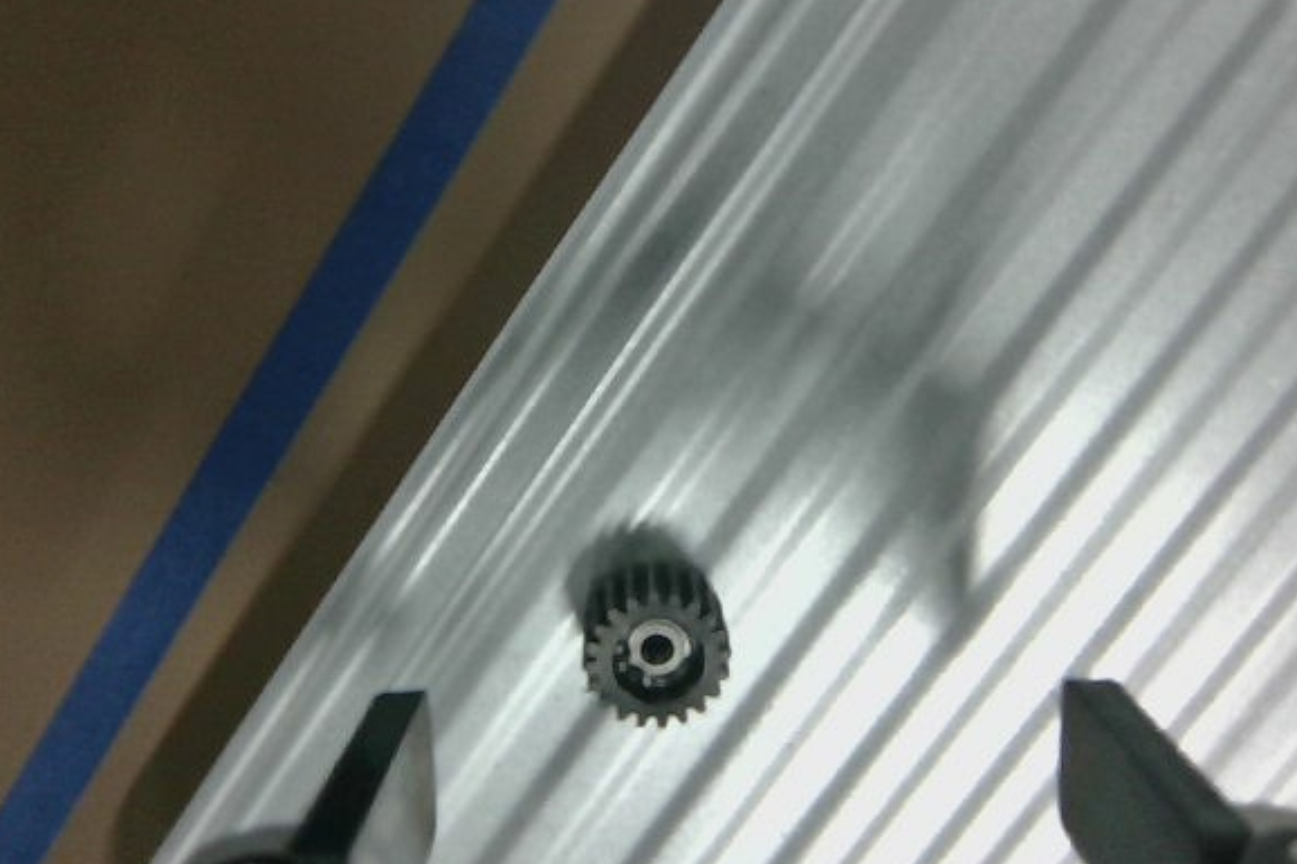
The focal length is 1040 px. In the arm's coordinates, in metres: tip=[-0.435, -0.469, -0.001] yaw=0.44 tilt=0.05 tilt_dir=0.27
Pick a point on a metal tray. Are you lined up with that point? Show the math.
Metal tray: pixel (1015, 245)
Spot straight below the gripper: (736, 700)
Offset right in the image ≈ 0.041 m
Offset up in the image ≈ 0.071 m
Image right, in the arm's axes = (cos(yaw), sin(yaw)) = (cos(0.44), sin(0.44)) = (0.905, 0.426)
Image up, in the arm's axes = (-sin(yaw), cos(yaw)) = (-0.426, 0.905)
Move = offset right × image right + offset up × image up = 0.041 × (0.905, 0.426) + 0.071 × (-0.426, 0.905) = (0.007, 0.082) m
Goal = tip + move = (-0.435, -0.469) + (0.007, 0.082) = (-0.428, -0.387) m
Distance to move = √(0.007² + 0.082²) = 0.082 m
Lined up (within 0.02 m)? 0.082 ≥ 0.02, so no
